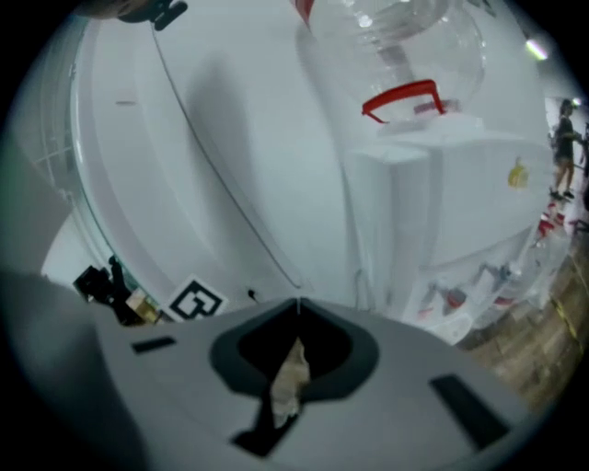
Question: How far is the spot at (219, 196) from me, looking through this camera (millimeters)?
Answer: It's about 412 millimeters away.

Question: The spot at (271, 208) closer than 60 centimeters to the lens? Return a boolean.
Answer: True

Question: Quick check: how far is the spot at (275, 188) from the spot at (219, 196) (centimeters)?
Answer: My estimate is 19.7 centimeters.

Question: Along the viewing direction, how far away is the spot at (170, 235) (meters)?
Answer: That's 0.397 meters.

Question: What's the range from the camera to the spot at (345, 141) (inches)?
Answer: Estimated at 10.7 inches.

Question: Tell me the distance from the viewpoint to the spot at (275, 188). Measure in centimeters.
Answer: About 37.3 centimeters.

